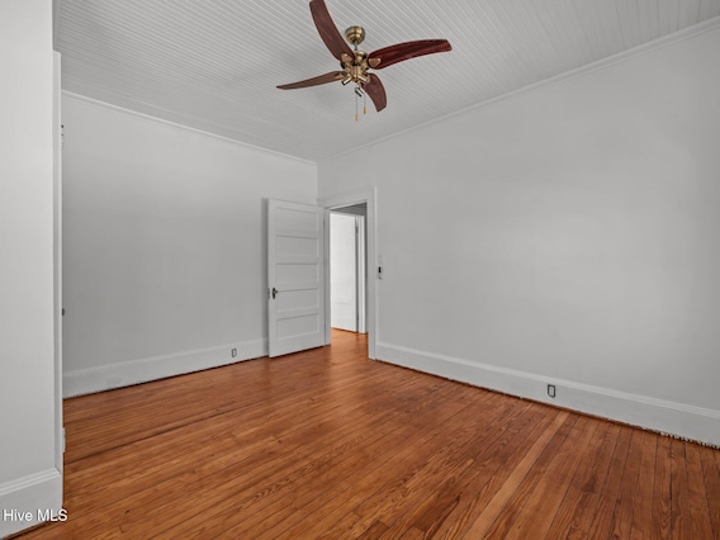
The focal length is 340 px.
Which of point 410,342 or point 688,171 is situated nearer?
point 688,171

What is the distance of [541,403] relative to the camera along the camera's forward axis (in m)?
3.07

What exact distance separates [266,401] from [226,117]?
118 inches

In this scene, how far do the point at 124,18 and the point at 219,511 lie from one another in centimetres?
299

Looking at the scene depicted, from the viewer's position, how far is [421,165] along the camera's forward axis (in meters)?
4.00

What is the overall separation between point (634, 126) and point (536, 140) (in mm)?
706

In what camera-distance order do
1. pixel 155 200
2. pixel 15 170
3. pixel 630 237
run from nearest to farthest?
1. pixel 15 170
2. pixel 630 237
3. pixel 155 200

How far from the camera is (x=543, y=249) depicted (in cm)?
312

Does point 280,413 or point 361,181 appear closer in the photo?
point 280,413

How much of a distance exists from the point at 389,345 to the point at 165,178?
10.8ft

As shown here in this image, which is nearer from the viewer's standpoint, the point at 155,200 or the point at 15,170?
the point at 15,170

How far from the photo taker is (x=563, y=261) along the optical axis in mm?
3002

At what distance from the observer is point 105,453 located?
7.41 ft

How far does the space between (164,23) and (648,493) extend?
13.3 feet

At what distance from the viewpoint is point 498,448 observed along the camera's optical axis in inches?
91.6

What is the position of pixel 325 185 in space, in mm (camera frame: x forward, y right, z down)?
(5175, -537, -1284)

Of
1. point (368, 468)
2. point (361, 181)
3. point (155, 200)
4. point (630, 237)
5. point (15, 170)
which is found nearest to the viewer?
point (15, 170)

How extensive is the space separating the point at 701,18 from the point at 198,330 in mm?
5181

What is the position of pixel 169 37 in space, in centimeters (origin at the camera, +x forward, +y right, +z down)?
(238, -134, -163)

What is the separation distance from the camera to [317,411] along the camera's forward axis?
2.90 metres

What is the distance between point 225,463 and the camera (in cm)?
214

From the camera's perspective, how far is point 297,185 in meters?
5.08

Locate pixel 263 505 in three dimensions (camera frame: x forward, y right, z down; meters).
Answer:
(1.76, -0.51, 1.22)
